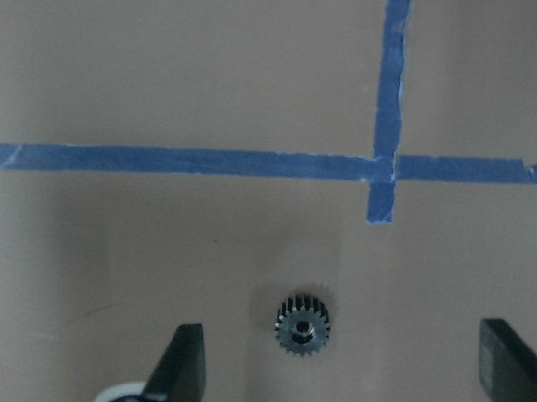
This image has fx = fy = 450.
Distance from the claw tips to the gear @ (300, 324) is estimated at 2 centimeters.
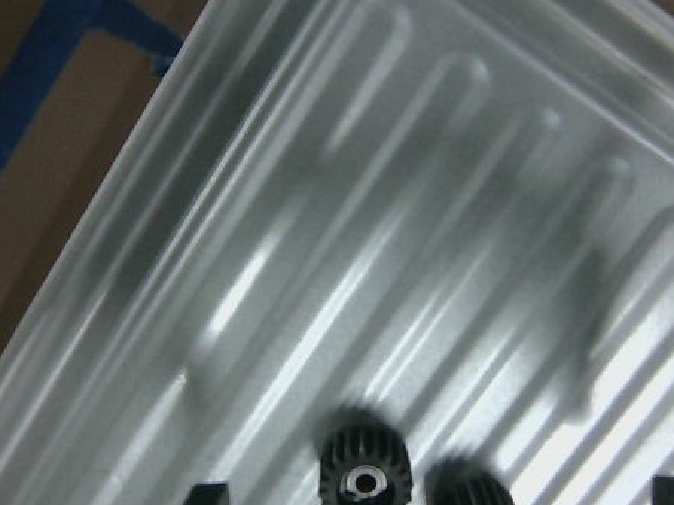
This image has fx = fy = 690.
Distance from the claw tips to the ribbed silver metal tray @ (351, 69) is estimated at 10 centimeters.
